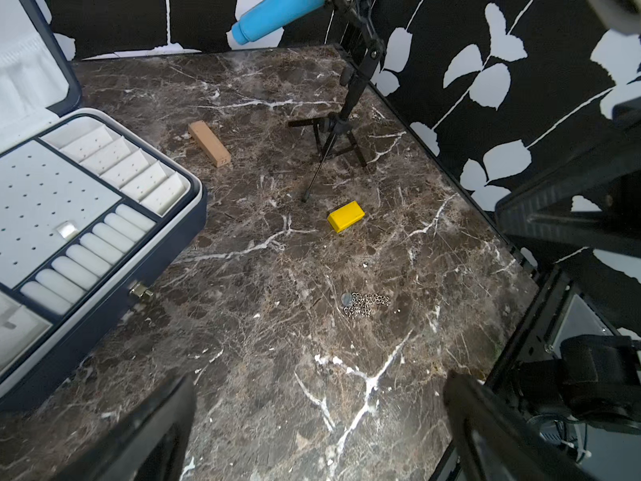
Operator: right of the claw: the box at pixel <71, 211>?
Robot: no
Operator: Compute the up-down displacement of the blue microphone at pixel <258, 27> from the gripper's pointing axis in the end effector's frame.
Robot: A correction of 153 millimetres up.
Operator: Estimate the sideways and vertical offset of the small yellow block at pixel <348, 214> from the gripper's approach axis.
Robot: Go 48 millimetres right and 83 millimetres down.
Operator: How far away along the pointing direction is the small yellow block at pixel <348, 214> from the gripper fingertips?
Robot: Estimated 338 millimetres.
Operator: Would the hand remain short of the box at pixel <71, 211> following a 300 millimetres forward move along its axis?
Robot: no
